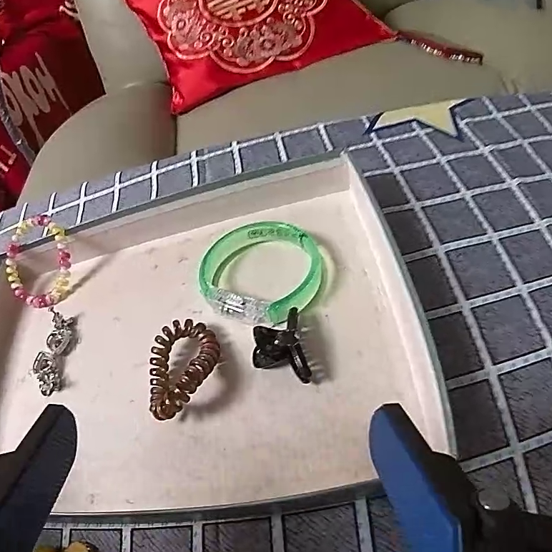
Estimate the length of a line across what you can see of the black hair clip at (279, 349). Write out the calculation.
Real size ~ 2.8 cm
Opposite edges: (251, 356), (301, 345)
Size in pixels = sqrt((301 - 251)**2 + (356 - 345)**2) = 51 px
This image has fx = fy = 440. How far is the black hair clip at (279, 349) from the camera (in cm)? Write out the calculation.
Depth = focal length * real size / size in pixels = 440 * 2.8 / 51 = 24.2 cm
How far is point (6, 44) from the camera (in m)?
0.989
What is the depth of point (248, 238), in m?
0.289
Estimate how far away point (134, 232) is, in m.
0.326
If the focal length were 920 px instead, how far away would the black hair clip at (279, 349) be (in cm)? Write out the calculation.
Depth = focal length * real size / size in pixels = 920 * 2.8 / 51 = 50.5 cm
